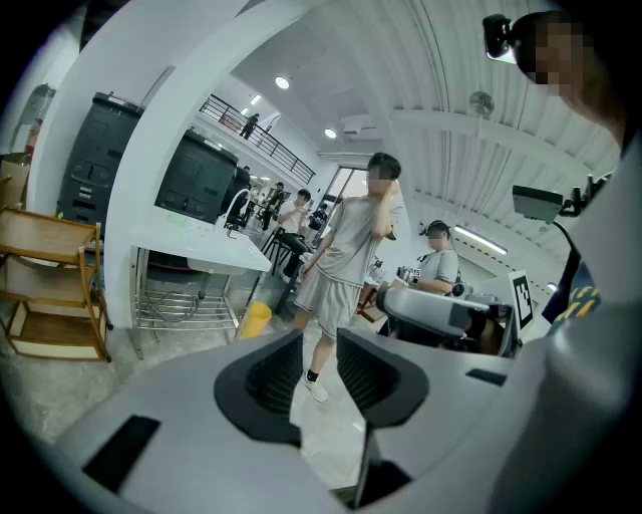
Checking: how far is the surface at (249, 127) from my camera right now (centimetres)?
Looks like 439.2 centimetres.
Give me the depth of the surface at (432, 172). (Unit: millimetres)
1933 millimetres.
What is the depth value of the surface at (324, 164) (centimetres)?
Close to 699.4 centimetres.
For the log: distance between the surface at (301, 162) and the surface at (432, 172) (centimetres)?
Roughly 603.9 centimetres in a straight line.
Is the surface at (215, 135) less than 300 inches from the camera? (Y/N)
Y.
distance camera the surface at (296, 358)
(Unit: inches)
Close to 3.7 inches.
